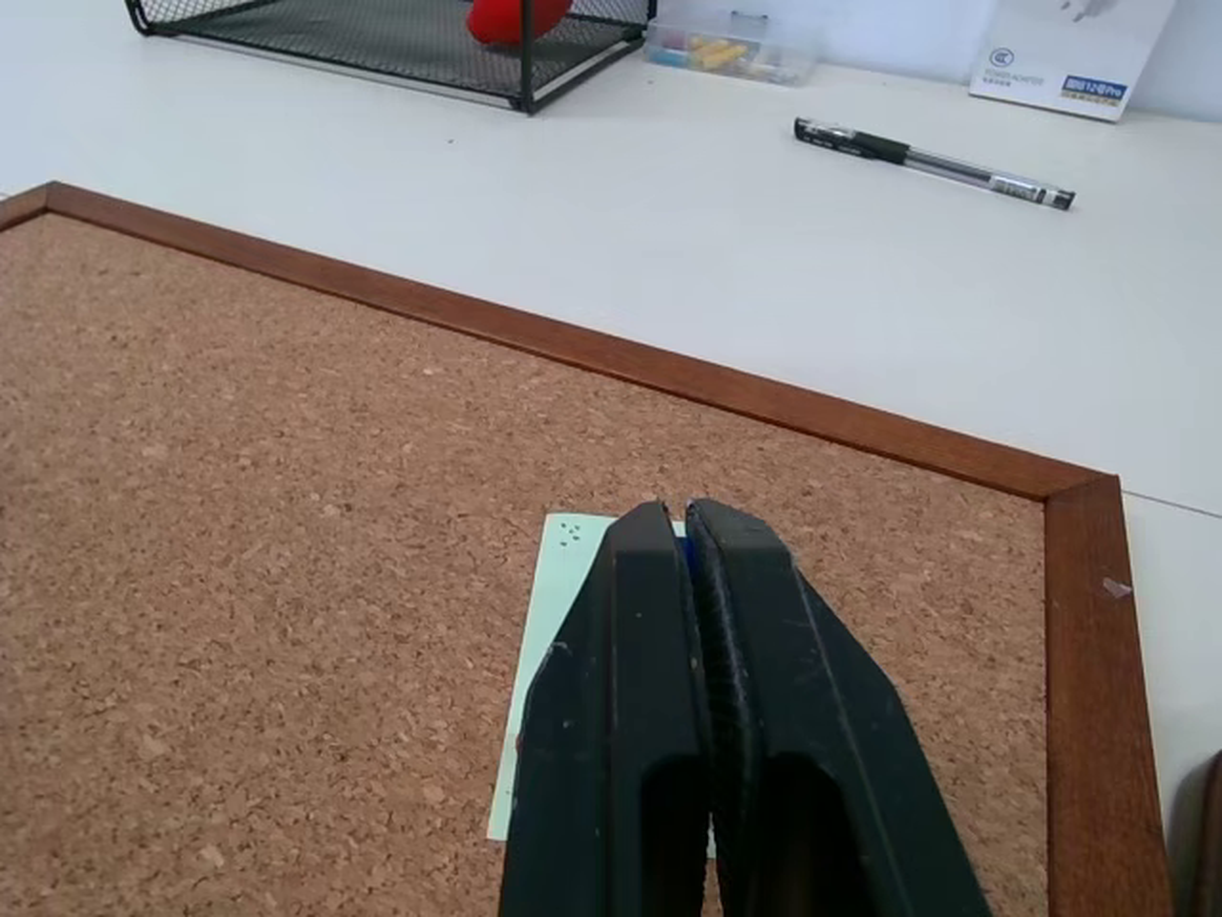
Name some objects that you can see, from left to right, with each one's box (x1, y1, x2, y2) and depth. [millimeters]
- cork board: [0, 216, 1046, 915]; 168 mm
- brown object: [0, 185, 1170, 915]; 175 mm
- light green paper card: [487, 514, 615, 841]; 173 mm
- clear plastic box: [645, 10, 821, 86]; 483 mm
- black pen: [794, 118, 1075, 210]; 396 mm
- white box: [970, 0, 1174, 120]; 447 mm

